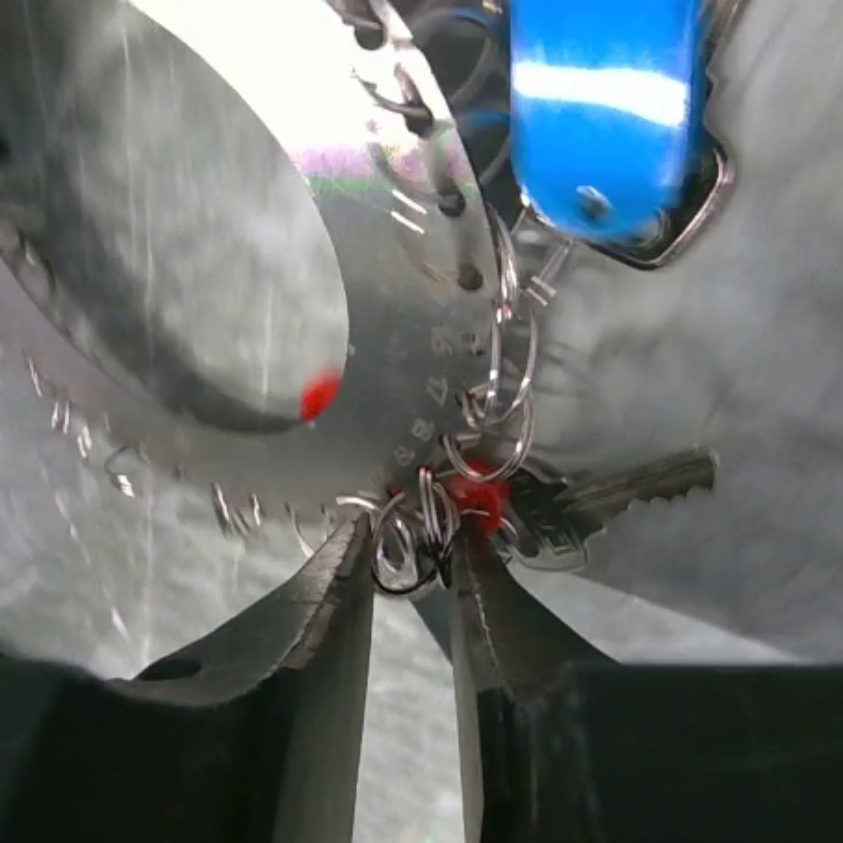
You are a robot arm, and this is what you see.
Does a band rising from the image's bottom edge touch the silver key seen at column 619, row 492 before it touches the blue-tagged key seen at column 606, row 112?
Yes
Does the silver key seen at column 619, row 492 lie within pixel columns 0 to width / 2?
No
